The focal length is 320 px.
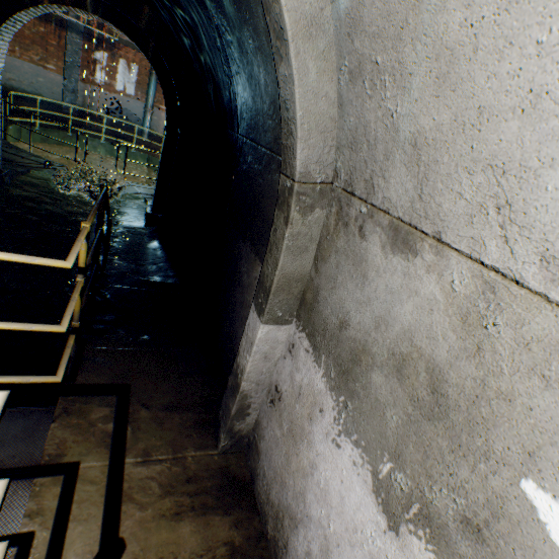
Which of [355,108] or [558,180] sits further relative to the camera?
[355,108]

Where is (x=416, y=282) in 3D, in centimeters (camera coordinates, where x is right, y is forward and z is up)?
(53, 122, -1)

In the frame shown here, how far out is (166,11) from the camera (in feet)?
17.9

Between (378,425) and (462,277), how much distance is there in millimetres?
744

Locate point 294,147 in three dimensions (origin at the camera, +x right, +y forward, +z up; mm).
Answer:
(83, 1714, 697)

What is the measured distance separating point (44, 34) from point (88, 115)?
374 cm

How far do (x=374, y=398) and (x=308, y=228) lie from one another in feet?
3.28

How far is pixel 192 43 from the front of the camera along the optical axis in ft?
16.8

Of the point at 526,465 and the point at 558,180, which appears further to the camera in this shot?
the point at 526,465

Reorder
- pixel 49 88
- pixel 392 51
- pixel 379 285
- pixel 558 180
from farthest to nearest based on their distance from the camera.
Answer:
pixel 49 88, pixel 379 285, pixel 392 51, pixel 558 180

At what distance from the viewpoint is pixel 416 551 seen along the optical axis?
1.14 m

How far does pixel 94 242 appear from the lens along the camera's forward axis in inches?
140

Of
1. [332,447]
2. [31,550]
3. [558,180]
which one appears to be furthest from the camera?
[31,550]

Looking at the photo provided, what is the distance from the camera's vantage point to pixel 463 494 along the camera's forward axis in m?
1.00

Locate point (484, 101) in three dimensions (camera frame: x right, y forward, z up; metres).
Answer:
(0.57, 0.87, 0.49)

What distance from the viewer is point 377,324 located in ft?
4.70

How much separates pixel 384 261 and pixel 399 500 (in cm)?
95

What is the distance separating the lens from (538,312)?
0.81 m

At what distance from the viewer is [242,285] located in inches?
131

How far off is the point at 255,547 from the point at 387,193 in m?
2.32

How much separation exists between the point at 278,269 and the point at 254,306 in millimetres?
445

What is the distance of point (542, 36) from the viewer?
698 millimetres

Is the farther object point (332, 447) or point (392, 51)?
point (332, 447)
